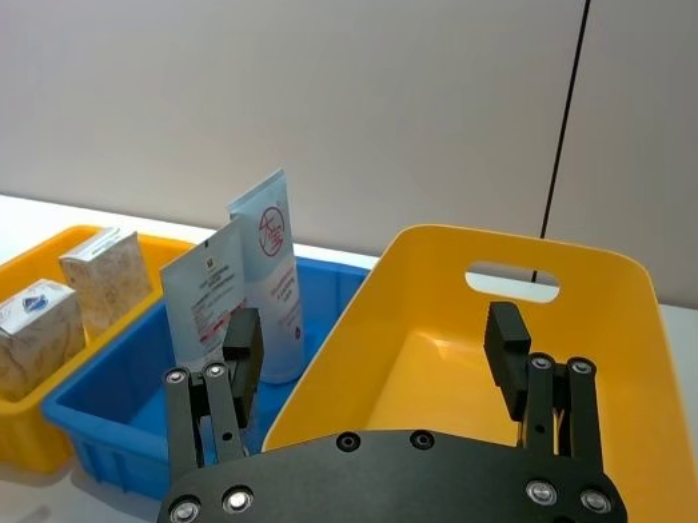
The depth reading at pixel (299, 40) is five hundred thirty-four millimetres.
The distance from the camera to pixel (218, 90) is five hundred ninety-eight millimetres.
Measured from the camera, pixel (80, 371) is three hundred sixty-eight millimetres away.
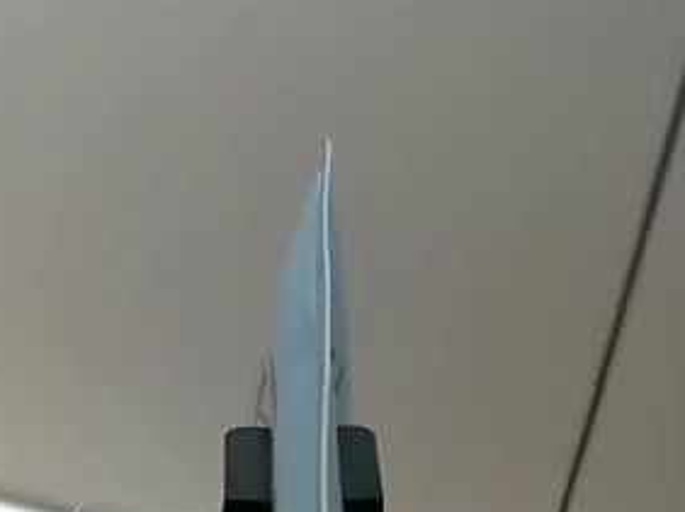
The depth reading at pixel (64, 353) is five hundred forty-two millimetres.
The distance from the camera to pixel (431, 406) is five hundred twenty-four millimetres.
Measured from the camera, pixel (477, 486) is five hundred forty-one millimetres away.
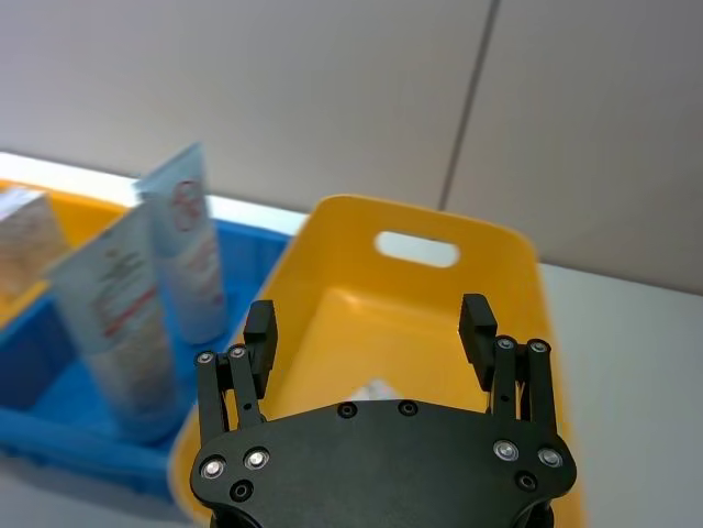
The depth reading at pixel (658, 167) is four hundred forty-nine millimetres.
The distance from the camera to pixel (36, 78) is five hundred thirty-four millimetres.
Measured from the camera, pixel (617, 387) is four hundred thirty-four millimetres away.
